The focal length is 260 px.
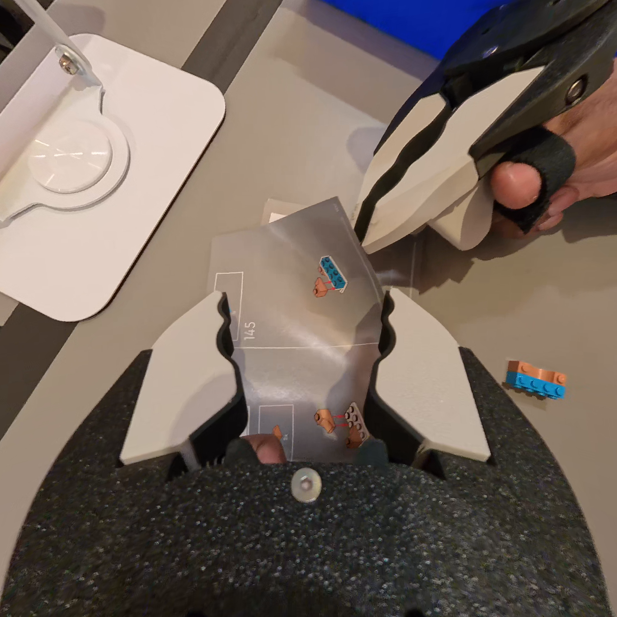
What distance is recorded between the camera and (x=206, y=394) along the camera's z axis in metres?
0.07

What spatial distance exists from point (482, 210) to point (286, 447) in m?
0.16

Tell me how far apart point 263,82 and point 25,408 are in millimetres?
316

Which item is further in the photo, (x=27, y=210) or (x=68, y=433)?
(x=27, y=210)

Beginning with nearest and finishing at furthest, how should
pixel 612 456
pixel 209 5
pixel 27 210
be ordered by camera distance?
pixel 612 456
pixel 27 210
pixel 209 5

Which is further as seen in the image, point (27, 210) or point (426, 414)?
point (27, 210)

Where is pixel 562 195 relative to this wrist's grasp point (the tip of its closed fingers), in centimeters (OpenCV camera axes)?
(14.8, -5.6, 0.6)

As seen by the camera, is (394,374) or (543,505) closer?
(543,505)

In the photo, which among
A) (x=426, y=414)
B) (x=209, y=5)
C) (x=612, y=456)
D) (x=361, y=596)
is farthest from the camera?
(x=209, y=5)

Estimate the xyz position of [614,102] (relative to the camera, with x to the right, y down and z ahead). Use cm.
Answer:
(13.4, -9.0, 11.3)

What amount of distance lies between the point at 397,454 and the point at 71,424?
222mm

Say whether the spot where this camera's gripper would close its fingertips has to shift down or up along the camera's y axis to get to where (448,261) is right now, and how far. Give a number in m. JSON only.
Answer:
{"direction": "up", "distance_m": 0.027}

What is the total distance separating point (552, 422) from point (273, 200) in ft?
0.86

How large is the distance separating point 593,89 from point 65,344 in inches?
12.44

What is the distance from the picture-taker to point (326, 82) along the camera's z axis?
0.751ft

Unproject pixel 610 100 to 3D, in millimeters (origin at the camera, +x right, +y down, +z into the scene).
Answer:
(133, -91, 114)

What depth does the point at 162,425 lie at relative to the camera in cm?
6.4

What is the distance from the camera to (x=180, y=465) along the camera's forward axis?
0.06 m

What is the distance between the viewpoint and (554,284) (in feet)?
0.65

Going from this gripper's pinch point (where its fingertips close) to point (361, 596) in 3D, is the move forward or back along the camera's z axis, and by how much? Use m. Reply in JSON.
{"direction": "back", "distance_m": 0.107}

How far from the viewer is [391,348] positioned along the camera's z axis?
3.46 inches

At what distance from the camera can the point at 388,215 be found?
4.87 inches

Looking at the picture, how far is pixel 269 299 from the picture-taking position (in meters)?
0.17

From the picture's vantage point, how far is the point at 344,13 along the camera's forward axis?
0.24m

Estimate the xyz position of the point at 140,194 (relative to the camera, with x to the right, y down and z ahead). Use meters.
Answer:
(-0.133, -0.091, 0.206)

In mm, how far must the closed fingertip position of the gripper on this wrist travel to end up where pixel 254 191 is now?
118

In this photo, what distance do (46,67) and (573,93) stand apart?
0.37 m
